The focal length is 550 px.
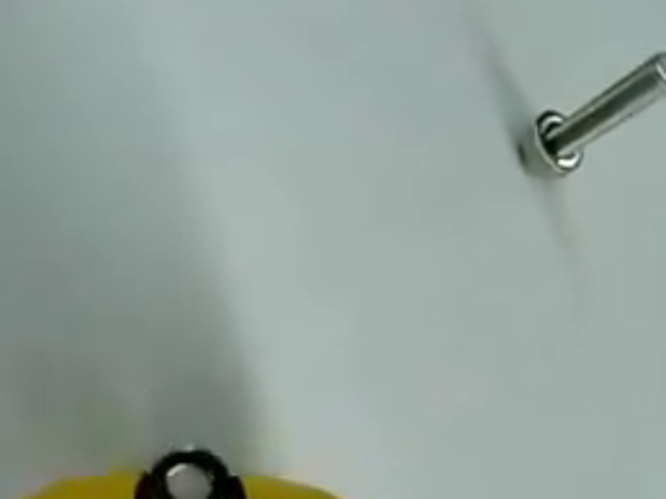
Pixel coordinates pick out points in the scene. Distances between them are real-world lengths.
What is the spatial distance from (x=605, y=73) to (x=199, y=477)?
193mm

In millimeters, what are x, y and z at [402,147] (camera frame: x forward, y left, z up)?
(151, -20, 28)

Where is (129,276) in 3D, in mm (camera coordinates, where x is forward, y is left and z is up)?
(124, 48, -7)

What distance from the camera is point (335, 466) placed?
0.422 ft

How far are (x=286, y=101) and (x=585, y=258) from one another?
0.341 ft

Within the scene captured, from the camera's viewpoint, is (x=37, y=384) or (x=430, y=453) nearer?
(x=37, y=384)

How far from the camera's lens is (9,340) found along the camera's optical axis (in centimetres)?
11.3

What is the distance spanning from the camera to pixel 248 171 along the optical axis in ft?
0.45

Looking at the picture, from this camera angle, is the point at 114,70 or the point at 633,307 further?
the point at 633,307

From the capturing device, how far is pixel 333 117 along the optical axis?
5.80 inches

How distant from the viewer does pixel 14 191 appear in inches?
4.72

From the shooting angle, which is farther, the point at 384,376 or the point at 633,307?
the point at 633,307

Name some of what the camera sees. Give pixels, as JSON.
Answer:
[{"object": "washer", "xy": [163, 482]}]

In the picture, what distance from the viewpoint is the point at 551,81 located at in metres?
0.17

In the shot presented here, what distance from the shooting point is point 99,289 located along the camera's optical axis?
4.78 inches

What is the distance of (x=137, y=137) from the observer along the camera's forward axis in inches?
5.18

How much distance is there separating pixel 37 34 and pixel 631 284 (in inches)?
7.93

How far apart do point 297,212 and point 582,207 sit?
9.6 centimetres
